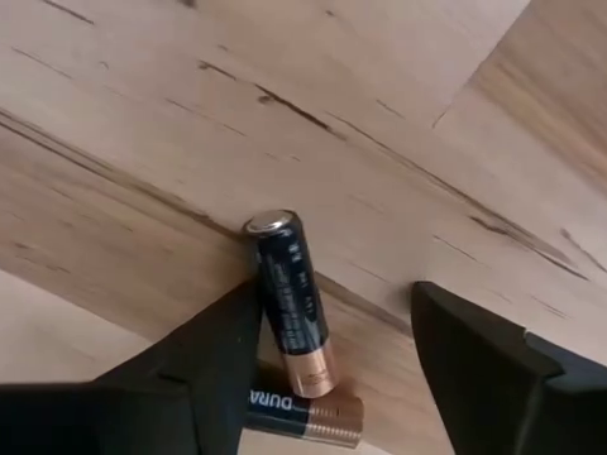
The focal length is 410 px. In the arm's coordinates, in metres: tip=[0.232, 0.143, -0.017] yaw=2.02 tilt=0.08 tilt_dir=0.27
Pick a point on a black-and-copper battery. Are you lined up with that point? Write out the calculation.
Black-and-copper battery: at (294, 303)
Going straight down, the gripper lands at: (342, 297)
Error right in the picture ≈ -0.012 m
Error up in the picture ≈ 0.007 m
Picture right, in the arm's axes = (cos(yaw), sin(yaw)) = (cos(2.02), sin(2.02)) = (-0.434, 0.901)
Picture up, in the arm's axes = (-sin(yaw), cos(yaw)) = (-0.901, -0.434)
Move = error right · picture right + error up · picture up = -0.012 · (-0.434, 0.901) + 0.007 · (-0.901, -0.434) = (-0.001, -0.014) m
New position = tip + move = (0.232, 0.143) + (-0.001, -0.014) = (0.231, 0.129) m
Distance to move = √((-0.001)² + (-0.014)²) = 0.014 m
Lined up (within 0.02 m)? 0.014 < 0.02, so yes
